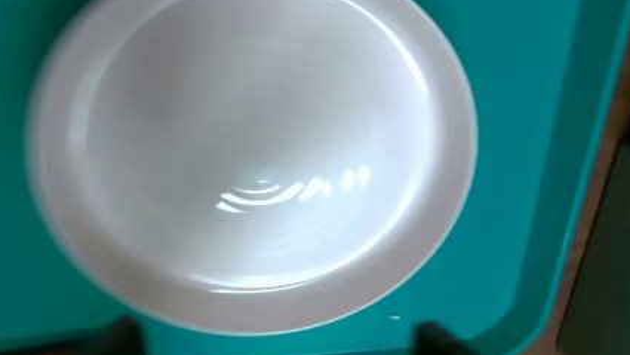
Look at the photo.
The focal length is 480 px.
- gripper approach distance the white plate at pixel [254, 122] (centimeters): 12.8
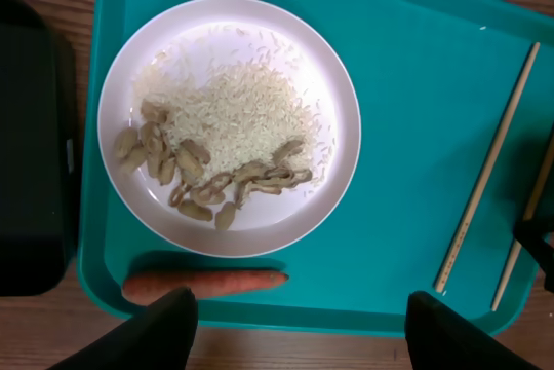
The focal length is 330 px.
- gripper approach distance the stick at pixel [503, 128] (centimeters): 21.9
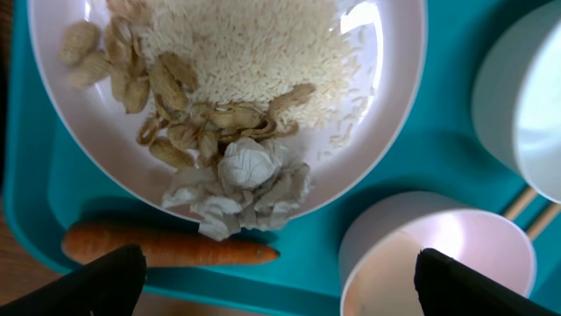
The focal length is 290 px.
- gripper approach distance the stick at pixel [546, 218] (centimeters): 10.2
